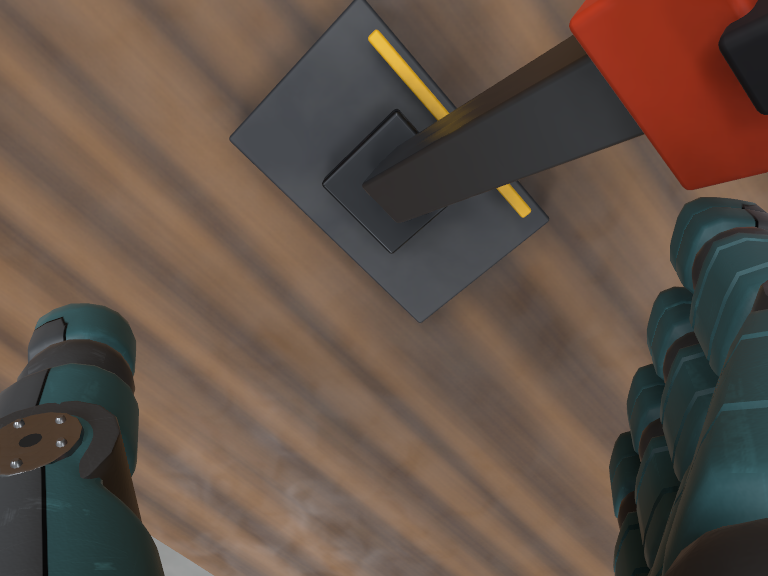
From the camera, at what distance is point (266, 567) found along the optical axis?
0.412 m

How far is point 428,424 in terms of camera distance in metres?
0.351

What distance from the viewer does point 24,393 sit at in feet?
0.407

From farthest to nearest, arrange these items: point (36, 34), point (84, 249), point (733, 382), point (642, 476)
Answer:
point (84, 249)
point (36, 34)
point (642, 476)
point (733, 382)

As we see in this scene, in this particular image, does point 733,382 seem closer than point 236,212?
Yes

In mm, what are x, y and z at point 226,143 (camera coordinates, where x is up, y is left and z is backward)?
(75, 81, -274)

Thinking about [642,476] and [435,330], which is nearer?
[642,476]

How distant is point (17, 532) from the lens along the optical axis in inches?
3.42

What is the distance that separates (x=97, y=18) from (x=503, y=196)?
0.210 m

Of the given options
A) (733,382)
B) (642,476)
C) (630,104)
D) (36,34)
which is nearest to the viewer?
(733,382)

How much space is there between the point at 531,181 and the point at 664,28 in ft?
0.598

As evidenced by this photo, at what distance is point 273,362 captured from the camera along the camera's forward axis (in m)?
0.331

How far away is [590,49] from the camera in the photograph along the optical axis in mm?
112

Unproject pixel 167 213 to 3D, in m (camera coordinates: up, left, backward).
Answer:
(0.041, 0.118, -0.291)

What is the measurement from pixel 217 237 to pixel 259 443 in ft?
0.485

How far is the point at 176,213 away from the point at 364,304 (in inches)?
4.57

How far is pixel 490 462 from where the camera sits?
1.194 feet

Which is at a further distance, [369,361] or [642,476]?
[369,361]

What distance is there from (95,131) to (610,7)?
257 mm

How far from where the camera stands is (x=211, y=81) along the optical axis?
26.2 centimetres

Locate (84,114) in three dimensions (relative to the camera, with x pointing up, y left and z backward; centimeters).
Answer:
(8.8, 15.2, -26.9)

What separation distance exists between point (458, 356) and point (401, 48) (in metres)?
0.179

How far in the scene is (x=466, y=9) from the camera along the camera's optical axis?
0.810ft
